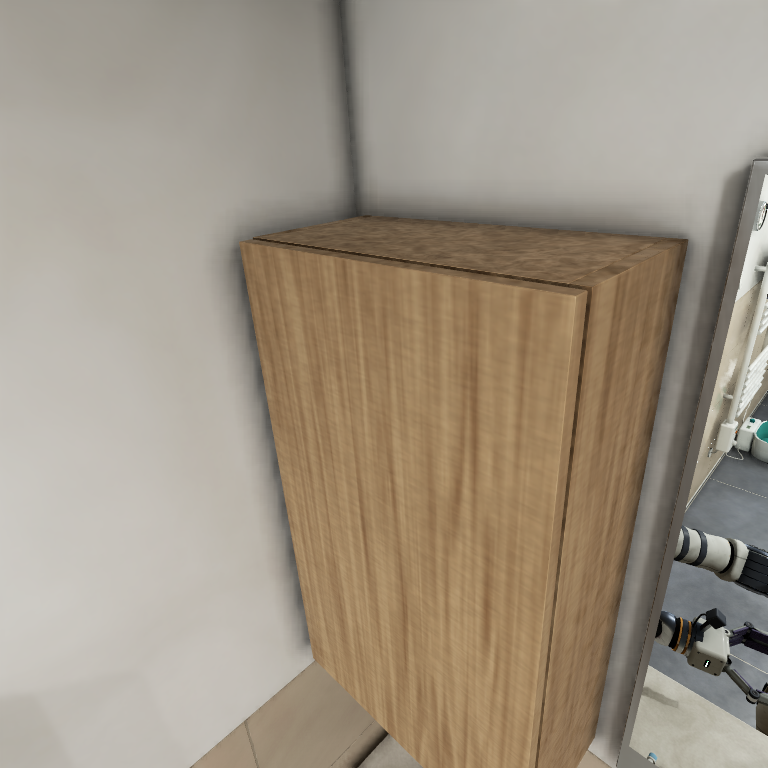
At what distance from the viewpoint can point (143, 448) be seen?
559 millimetres

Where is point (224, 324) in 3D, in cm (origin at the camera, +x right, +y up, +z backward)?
(-18.1, 6.8, -58.8)

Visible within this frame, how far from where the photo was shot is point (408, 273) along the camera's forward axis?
1.277 feet

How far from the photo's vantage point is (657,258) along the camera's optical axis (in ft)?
1.23

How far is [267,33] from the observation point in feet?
1.75

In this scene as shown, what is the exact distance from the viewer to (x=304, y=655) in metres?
0.85

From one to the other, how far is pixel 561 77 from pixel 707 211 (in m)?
0.17

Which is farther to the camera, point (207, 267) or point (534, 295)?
point (207, 267)

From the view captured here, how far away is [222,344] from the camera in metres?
0.59

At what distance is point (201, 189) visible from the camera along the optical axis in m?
0.53

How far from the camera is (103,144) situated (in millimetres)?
457

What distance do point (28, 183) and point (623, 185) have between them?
498mm

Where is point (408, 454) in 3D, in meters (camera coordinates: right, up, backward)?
(0.022, -0.064, -0.466)

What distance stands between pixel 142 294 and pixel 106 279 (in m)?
0.04

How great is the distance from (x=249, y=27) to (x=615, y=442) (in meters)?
0.53

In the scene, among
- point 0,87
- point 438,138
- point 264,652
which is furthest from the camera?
point 264,652

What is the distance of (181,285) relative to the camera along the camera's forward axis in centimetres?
54.1

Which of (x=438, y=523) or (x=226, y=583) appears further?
(x=226, y=583)

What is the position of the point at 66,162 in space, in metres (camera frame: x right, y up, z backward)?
(-0.271, 0.189, -0.442)

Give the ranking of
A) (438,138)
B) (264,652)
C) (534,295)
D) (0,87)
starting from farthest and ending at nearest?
1. (264,652)
2. (438,138)
3. (0,87)
4. (534,295)

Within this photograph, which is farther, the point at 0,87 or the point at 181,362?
the point at 181,362

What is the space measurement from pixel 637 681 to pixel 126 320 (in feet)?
2.23

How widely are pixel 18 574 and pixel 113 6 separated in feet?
1.72
